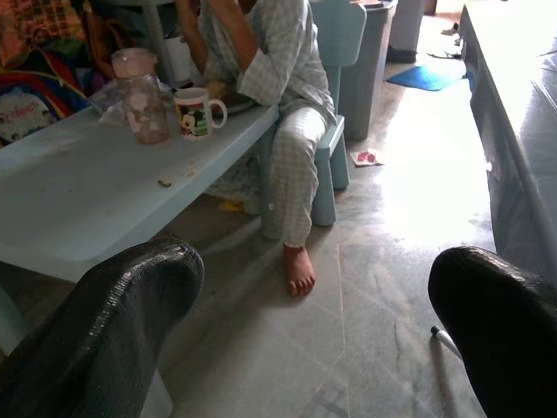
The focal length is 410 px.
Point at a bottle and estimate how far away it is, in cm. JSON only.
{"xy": [134, 64], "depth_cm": 83.6}
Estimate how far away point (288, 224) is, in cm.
114.8
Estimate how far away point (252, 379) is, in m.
0.992
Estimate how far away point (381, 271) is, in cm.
125.4
